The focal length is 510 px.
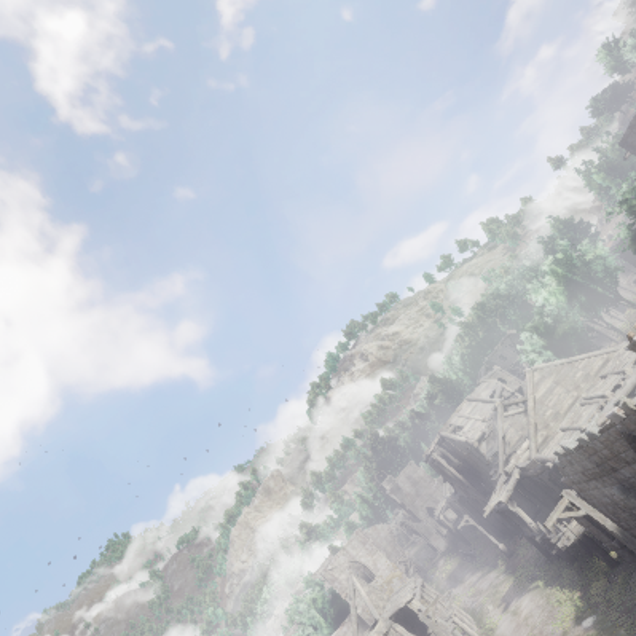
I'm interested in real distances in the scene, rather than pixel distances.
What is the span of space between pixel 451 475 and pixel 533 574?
612 inches

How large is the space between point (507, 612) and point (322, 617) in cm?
3049

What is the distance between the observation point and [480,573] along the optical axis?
53764 millimetres

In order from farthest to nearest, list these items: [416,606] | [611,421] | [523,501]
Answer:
[523,501]
[416,606]
[611,421]

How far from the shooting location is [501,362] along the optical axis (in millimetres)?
73966

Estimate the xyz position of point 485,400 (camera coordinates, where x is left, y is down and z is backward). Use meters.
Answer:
(-15.53, 7.85, -51.42)

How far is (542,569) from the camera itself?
34098 mm

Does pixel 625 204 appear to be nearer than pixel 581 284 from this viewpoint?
Yes

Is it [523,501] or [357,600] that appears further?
[357,600]

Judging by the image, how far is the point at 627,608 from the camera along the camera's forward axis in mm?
22377

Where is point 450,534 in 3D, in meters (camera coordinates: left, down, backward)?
(-18.03, 30.57, -76.01)

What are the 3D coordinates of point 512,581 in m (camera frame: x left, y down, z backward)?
(-14.64, 20.30, -42.31)

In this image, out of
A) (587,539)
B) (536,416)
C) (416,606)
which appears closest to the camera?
(587,539)

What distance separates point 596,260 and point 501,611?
2613 centimetres

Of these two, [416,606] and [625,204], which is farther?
[416,606]

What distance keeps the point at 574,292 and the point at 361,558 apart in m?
33.9

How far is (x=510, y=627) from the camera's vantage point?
109ft

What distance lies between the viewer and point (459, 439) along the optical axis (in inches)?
1964

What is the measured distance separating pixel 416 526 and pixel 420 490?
5244mm

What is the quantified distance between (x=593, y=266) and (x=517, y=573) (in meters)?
24.9

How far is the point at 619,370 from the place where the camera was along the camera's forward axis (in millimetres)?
30467

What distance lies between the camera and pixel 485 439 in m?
44.8

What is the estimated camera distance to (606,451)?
1913 centimetres
